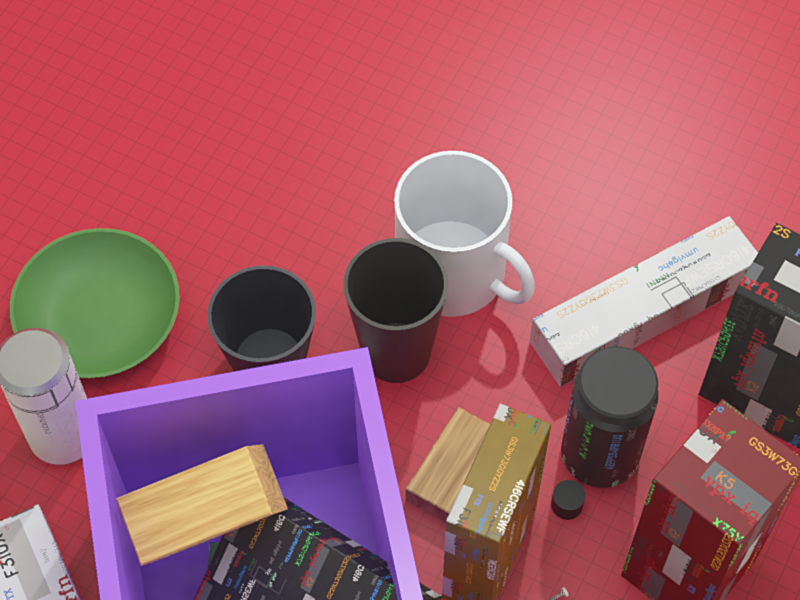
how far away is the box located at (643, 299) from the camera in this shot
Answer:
About 4.4 feet
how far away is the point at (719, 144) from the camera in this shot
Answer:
About 4.8 feet
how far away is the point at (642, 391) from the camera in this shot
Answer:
About 3.9 feet
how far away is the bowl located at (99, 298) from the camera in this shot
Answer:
About 4.5 feet
